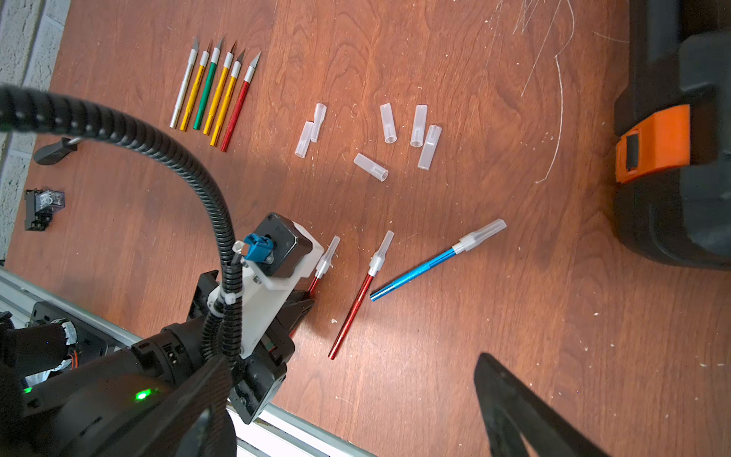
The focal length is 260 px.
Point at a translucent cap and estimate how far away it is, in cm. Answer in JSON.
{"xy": [379, 258], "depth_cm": 26.2}
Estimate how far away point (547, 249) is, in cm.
22.8
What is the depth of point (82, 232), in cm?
42.2
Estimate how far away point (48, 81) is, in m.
0.51
